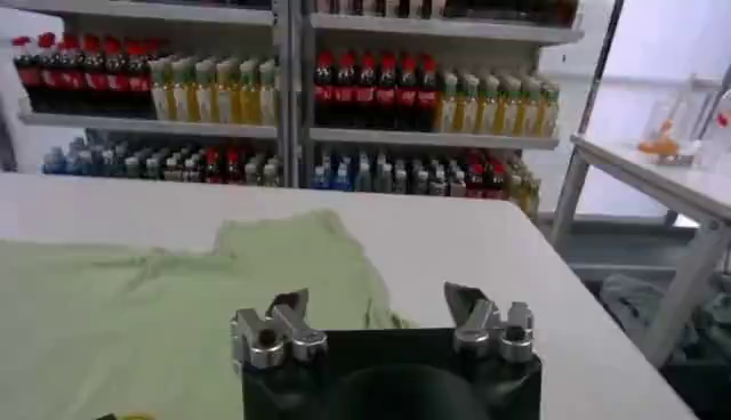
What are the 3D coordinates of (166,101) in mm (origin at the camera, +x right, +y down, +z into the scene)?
(-694, -396, 1278)

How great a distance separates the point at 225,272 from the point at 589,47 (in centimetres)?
183.2

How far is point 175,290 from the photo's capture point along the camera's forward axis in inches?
15.54

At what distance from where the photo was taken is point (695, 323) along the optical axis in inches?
46.38

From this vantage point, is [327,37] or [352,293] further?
[327,37]

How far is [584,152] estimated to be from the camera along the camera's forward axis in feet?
3.816

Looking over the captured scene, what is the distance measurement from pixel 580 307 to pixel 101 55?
1.535m

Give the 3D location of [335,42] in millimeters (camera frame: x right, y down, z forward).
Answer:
(-134, -669, 1445)

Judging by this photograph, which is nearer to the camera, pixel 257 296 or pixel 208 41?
pixel 257 296

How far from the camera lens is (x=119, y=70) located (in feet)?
4.072

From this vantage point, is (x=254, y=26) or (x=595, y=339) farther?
(x=254, y=26)

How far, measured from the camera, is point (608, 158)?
3.401 feet

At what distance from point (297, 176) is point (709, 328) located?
1.389 m

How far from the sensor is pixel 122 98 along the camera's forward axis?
1.281 metres

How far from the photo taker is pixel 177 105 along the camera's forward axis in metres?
1.287

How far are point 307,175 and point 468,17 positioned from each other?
0.766 metres

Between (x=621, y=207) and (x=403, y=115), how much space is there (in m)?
1.649

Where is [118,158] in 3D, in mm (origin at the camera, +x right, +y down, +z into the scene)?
(-934, -220, 1390)

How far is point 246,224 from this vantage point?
0.533 m

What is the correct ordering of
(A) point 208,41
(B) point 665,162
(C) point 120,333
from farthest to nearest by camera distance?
(A) point 208,41, (B) point 665,162, (C) point 120,333

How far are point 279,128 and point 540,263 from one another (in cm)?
96.6

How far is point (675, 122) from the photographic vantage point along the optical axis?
1.015 meters

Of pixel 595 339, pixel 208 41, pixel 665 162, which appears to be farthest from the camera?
pixel 208 41
